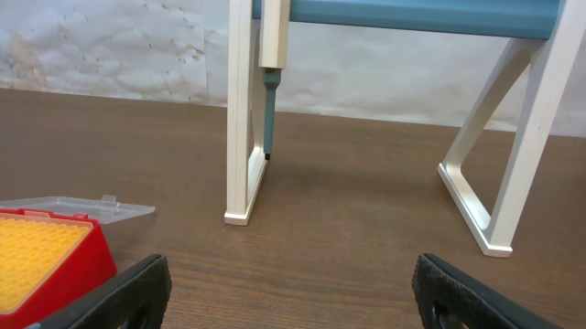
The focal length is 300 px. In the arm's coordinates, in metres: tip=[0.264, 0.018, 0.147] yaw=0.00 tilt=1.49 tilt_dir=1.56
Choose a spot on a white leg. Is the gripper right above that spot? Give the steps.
White leg: at (554, 55)
Going straight down, the gripper lands: below the picture
Error right in the picture ≈ 0.209 m
Error up in the picture ≈ 0.190 m
Picture right, in the arm's axes = (cos(yaw), sin(yaw)) = (cos(0.00), sin(0.00)) = (1.000, 0.000)
Picture up, in the arm's axes = (-sin(yaw), cos(yaw)) = (0.000, 1.000)
Move = error right × picture right + error up × picture up = 0.209 × (1.000, 0.000) + 0.190 × (0.000, 1.000) = (0.209, 0.190) m
New position = tip + move = (0.264, 0.018) + (0.209, 0.190) = (0.473, 0.208) m
Distance to move = √(0.209² + 0.190²) = 0.282 m
Lined up (within 0.02 m)? 0.282 ≥ 0.02, so no
